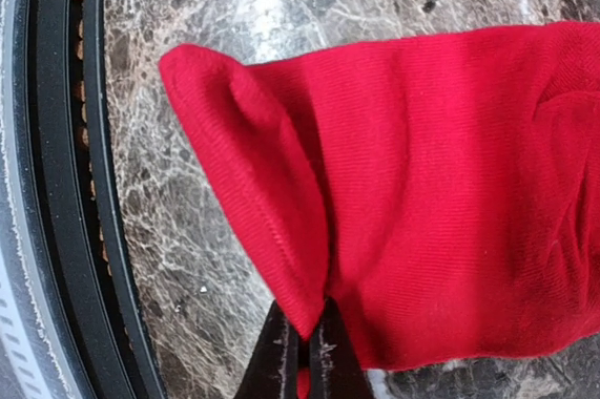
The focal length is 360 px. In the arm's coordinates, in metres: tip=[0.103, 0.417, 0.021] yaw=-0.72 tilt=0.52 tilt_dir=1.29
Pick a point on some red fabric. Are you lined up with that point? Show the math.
Red fabric: pixel (445, 184)
Where the gripper would land: (316, 298)
Gap right in the image ≈ 0.029 m
Gap up in the image ≈ 0.032 m
Image right, in the arm's axes = (cos(yaw), sin(yaw)) = (cos(-0.72), sin(-0.72)) = (0.752, -0.659)
Image up, in the arm's axes = (-sin(yaw), cos(yaw)) = (0.659, 0.752)
Move = gap right × image right + gap up × image up = 0.029 × (0.752, -0.659) + 0.032 × (0.659, 0.752) = (0.043, 0.005) m
Target = tip + move = (0.103, 0.417) + (0.043, 0.005) = (0.146, 0.422) m
Distance to move = √(0.043² + 0.005²) = 0.043 m
Lined up (within 0.02 m)? 0.043 ≥ 0.02, so no
